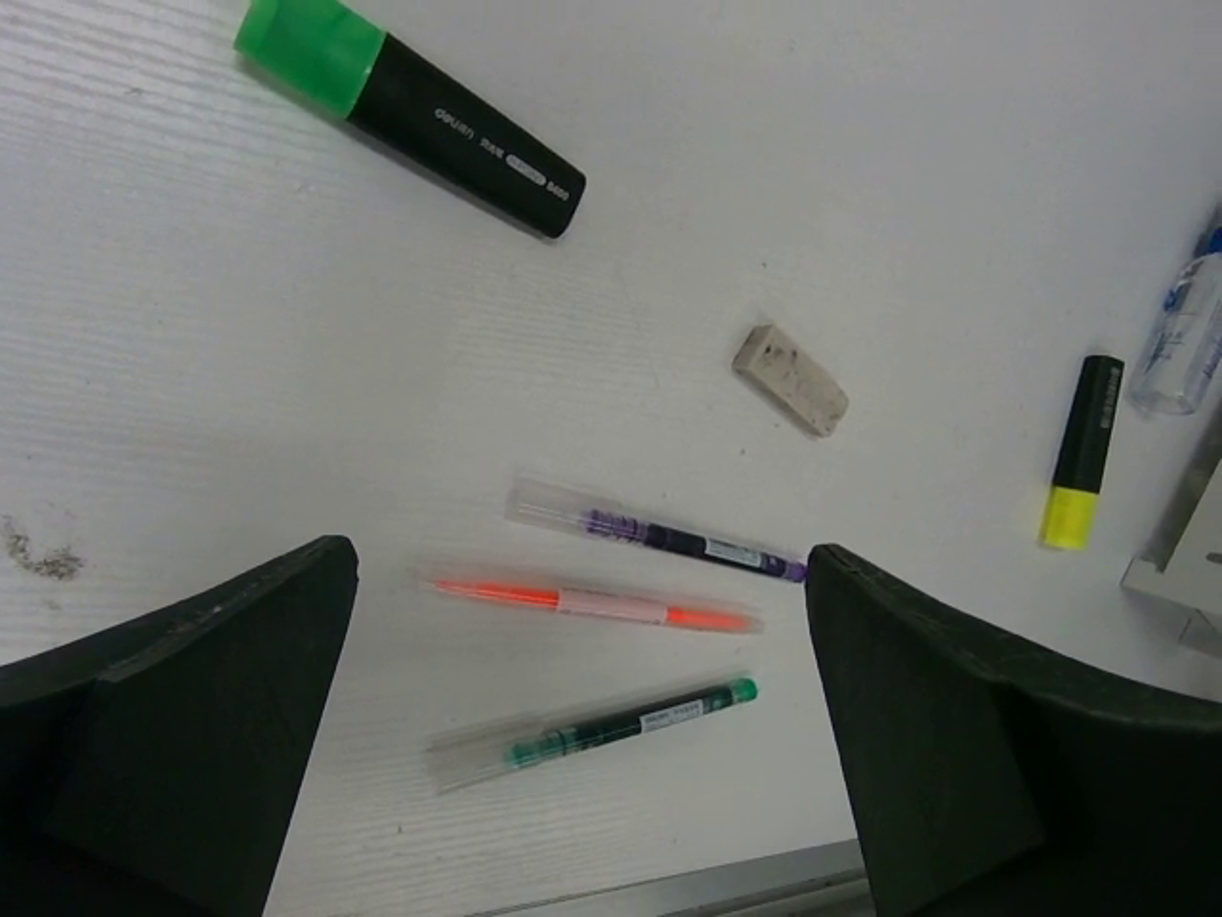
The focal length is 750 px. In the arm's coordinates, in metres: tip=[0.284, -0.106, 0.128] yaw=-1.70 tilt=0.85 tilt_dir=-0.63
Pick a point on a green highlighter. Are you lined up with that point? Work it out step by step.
Green highlighter: pixel (409, 117)
Going straight down, the gripper lands at: (422, 471)
Offset right in the image ~ -0.006 m
Offset up in the image ~ 0.106 m
Image right, in the arm's axes = (cos(yaw), sin(yaw)) = (cos(-1.70), sin(-1.70)) = (-0.129, -0.992)
Image up, in the arm's axes = (-sin(yaw), cos(yaw)) = (0.992, -0.129)
Move = offset right * image right + offset up * image up = -0.006 * (-0.129, -0.992) + 0.106 * (0.992, -0.129) = (0.106, -0.008) m
Target = tip + move = (0.284, -0.106) + (0.106, -0.008) = (0.390, -0.114) m
Length of the move = sqrt(0.106**2 + (-0.008)**2) = 0.106 m
Lined up (within 0.02 m)? 0.106 >= 0.02, so no
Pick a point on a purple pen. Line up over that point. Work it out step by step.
Purple pen: pixel (659, 532)
Going straight down, the gripper lands at: (422, 471)
Offset right in the image ~ 0.087 m
Offset up in the image ~ -0.029 m
Image right, in the arm's axes = (cos(yaw), sin(yaw)) = (cos(-1.70), sin(-1.70)) = (-0.129, -0.992)
Image up, in the arm's axes = (-sin(yaw), cos(yaw)) = (0.992, -0.129)
Move = offset right * image right + offset up * image up = 0.087 * (-0.129, -0.992) + (-0.029) * (0.992, -0.129) = (-0.040, -0.083) m
Target = tip + move = (0.284, -0.106) + (-0.040, -0.083) = (0.244, -0.189) m
Length of the move = sqrt((-0.040)**2 + (-0.083)**2) = 0.092 m
Already lined up (within 0.02 m)? 0.092 >= 0.02, so no
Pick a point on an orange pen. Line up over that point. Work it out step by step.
Orange pen: pixel (592, 604)
Going straight down, the gripper lands at: (422, 471)
Offset right in the image ~ 0.062 m
Offset up in the image ~ -0.055 m
Image right, in the arm's axes = (cos(yaw), sin(yaw)) = (cos(-1.70), sin(-1.70)) = (-0.129, -0.992)
Image up, in the arm's axes = (-sin(yaw), cos(yaw)) = (0.992, -0.129)
Move = offset right * image right + offset up * image up = 0.062 * (-0.129, -0.992) + (-0.055) * (0.992, -0.129) = (-0.063, -0.054) m
Target = tip + move = (0.284, -0.106) + (-0.063, -0.054) = (0.221, -0.160) m
Length of the move = sqrt((-0.063)**2 + (-0.054)**2) = 0.083 m
Already lined up (within 0.02 m)? 0.083 >= 0.02, so no
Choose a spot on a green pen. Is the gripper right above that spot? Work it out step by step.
Green pen: pixel (611, 725)
Going straight down, the gripper lands at: (422, 471)
Offset right in the image ~ 0.070 m
Offset up in the image ~ -0.106 m
Image right, in the arm's axes = (cos(yaw), sin(yaw)) = (cos(-1.70), sin(-1.70)) = (-0.129, -0.992)
Image up, in the arm's axes = (-sin(yaw), cos(yaw)) = (0.992, -0.129)
Move = offset right * image right + offset up * image up = 0.070 * (-0.129, -0.992) + (-0.106) * (0.992, -0.129) = (-0.114, -0.056) m
Target = tip + move = (0.284, -0.106) + (-0.114, -0.056) = (0.170, -0.162) m
Length of the move = sqrt((-0.114)**2 + (-0.056)**2) = 0.127 m
Lined up (within 0.02 m)? 0.127 >= 0.02, so no
